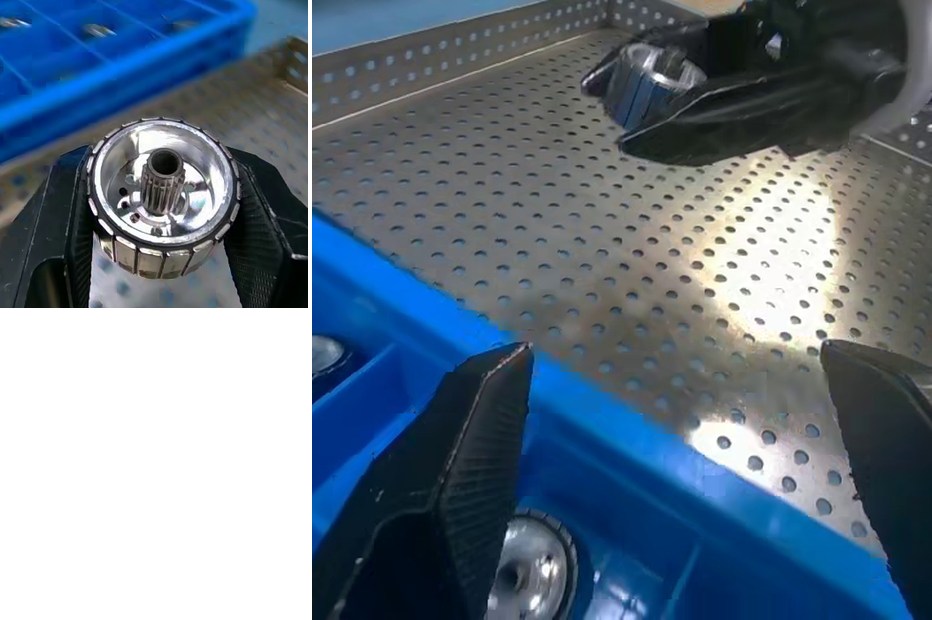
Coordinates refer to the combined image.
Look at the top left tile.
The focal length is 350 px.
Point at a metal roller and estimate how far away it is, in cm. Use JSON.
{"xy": [161, 196], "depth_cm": 7.3}
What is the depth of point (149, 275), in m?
0.08
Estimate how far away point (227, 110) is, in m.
0.26
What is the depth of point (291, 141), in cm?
23.7
